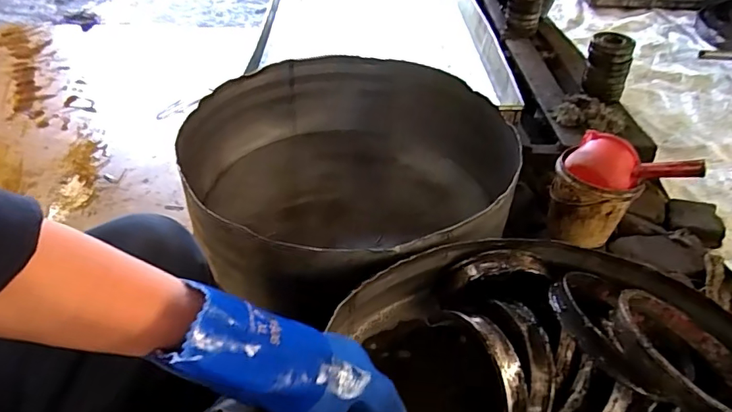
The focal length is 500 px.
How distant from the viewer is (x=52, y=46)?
74.69 inches

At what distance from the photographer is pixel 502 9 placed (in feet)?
6.105

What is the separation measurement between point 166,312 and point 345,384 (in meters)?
0.150

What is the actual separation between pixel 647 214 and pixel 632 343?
30.86 inches

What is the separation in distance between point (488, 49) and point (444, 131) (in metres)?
0.587

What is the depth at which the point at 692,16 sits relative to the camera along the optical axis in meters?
2.103

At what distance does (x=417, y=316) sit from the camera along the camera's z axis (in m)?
0.665

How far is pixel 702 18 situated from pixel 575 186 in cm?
153.9

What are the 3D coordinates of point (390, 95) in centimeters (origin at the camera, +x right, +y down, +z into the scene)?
(5.5, -24.8, 112.4)

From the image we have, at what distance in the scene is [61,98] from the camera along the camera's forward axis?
1.641m

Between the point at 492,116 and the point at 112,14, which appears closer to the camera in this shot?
the point at 492,116

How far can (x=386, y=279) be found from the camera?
627mm

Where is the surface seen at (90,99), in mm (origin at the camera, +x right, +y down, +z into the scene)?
(-897, -346, 1636)

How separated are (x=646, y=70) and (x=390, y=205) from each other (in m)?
1.338

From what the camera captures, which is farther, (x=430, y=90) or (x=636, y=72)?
(x=636, y=72)

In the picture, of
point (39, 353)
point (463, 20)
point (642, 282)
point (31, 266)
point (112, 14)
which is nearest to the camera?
point (31, 266)

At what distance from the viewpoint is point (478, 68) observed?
1.575 metres

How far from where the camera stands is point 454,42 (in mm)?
1731

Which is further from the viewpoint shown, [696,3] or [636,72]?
[696,3]

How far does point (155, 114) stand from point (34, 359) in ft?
4.056

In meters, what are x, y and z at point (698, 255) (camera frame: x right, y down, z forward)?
(0.742, 0.109, 1.121)

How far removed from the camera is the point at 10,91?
5.388 feet

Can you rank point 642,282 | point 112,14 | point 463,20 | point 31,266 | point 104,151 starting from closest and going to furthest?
1. point 31,266
2. point 642,282
3. point 104,151
4. point 463,20
5. point 112,14
